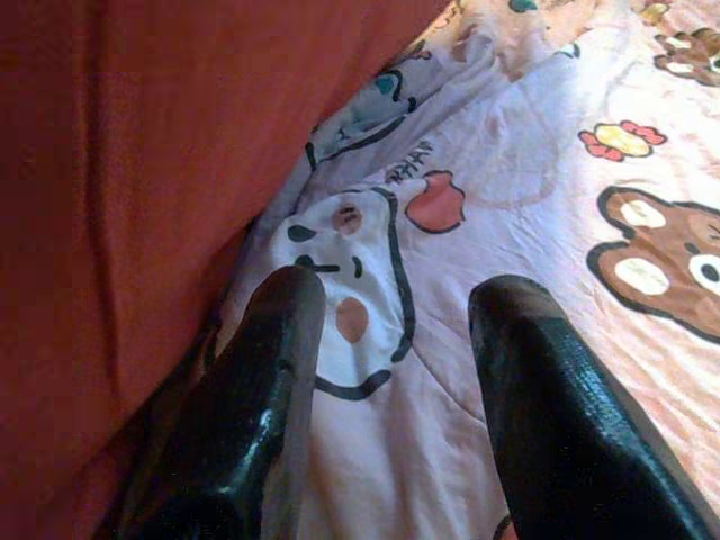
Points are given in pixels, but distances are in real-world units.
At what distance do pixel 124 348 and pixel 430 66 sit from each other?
1.719 feet

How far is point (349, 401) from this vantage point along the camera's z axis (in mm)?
275

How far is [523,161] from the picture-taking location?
434 mm

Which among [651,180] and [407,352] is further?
[651,180]

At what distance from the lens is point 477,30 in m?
0.64

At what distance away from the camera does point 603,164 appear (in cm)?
47.7

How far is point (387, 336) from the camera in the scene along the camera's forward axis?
1.028 feet

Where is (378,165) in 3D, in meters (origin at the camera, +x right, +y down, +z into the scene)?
(0.015, -0.109, 0.469)

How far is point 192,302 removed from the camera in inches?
11.10

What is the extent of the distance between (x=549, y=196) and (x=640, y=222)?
0.283 feet

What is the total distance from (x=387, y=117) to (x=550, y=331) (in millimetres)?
516

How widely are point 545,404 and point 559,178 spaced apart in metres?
0.43

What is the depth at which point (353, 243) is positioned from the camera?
347 mm

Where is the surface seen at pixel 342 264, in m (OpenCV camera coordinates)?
(-0.016, -0.005, 0.339)

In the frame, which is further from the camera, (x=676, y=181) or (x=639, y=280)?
(x=676, y=181)

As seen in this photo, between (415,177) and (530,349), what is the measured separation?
33.4 cm

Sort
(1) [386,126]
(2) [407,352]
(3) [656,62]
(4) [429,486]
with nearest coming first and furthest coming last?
(4) [429,486] → (2) [407,352] → (1) [386,126] → (3) [656,62]

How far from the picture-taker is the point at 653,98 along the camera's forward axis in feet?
1.95

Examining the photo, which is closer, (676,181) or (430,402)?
(430,402)

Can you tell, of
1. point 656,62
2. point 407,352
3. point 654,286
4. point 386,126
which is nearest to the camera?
point 407,352

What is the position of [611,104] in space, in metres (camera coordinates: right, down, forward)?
(0.313, -0.212, 0.568)

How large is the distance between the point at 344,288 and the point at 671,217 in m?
0.33

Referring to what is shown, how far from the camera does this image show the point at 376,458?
256mm
